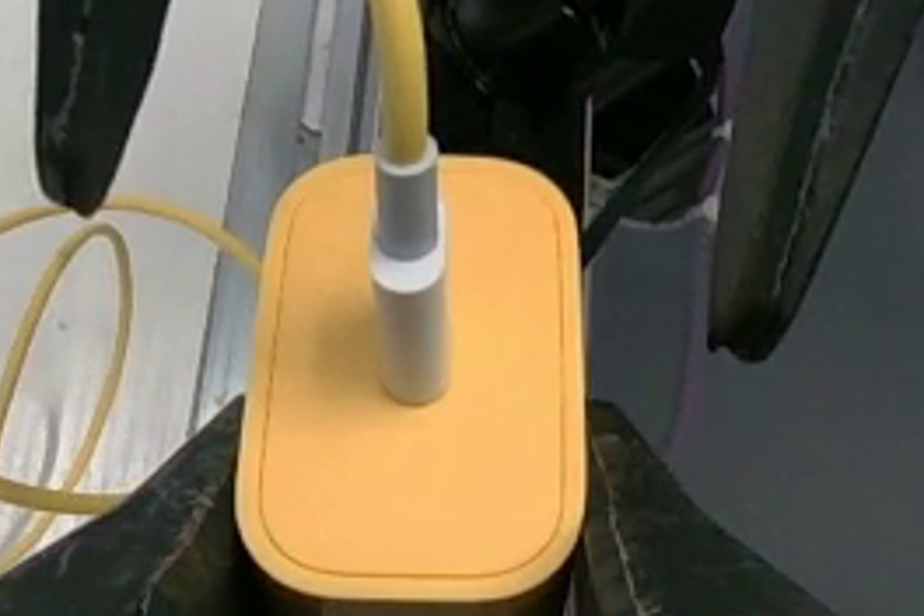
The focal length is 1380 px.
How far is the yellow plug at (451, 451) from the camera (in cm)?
11.0
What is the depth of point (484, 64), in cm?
46.8
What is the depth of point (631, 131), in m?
0.48
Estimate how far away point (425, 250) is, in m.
0.10
